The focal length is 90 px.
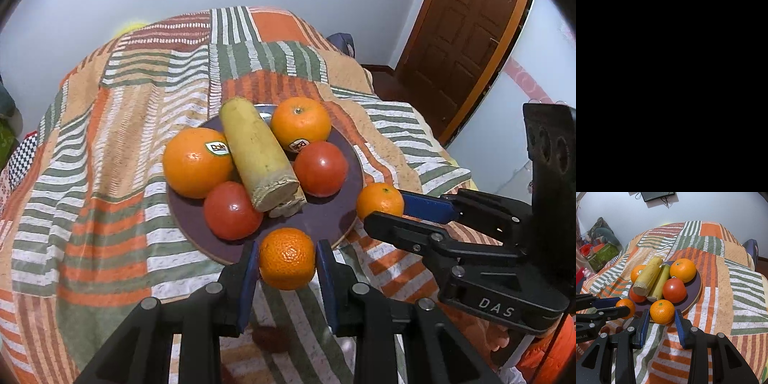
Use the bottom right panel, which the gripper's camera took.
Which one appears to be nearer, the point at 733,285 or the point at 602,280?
the point at 733,285

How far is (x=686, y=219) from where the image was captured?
36.69 inches

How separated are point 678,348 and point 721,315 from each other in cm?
9.3

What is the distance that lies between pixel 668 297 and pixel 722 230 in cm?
48.7

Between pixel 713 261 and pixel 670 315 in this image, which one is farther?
pixel 713 261

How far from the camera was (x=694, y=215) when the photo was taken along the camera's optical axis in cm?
86.7

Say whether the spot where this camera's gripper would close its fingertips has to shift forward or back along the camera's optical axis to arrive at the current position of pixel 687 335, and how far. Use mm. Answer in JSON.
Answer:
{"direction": "back", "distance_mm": 55}

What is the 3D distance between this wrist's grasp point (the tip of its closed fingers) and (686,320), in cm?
4.4

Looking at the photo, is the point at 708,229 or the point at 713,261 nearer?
the point at 713,261

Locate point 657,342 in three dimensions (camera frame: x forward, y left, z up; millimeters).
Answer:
(139, 23, -98)

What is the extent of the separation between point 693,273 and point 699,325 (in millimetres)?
111

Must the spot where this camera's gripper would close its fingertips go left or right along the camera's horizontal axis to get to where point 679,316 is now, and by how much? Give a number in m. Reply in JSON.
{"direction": "right", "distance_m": 0.023}

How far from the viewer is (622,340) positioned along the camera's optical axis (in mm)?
56

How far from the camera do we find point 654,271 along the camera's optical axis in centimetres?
18.5

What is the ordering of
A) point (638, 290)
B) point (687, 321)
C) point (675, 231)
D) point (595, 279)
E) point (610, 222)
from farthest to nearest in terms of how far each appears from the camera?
point (610, 222) > point (675, 231) > point (595, 279) > point (638, 290) > point (687, 321)

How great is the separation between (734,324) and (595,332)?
206 millimetres

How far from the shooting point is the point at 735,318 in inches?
5.12

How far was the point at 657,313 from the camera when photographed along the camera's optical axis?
0.342 ft

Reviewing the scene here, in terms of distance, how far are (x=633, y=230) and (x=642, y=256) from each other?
3.823 ft

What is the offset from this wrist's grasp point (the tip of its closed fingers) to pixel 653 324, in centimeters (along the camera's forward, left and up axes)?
(3.7, 2.0, -3.2)

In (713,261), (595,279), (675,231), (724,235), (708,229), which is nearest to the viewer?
(713,261)

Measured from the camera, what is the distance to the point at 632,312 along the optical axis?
0.141 meters

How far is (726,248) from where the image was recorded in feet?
0.961

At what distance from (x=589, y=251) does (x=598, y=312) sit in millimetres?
1686

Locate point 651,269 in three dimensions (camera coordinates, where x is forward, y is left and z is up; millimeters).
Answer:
(183, 43, 39)

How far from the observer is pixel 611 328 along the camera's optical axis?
0.571 ft

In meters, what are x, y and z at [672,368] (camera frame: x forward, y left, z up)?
(0.101, -0.006, -0.124)
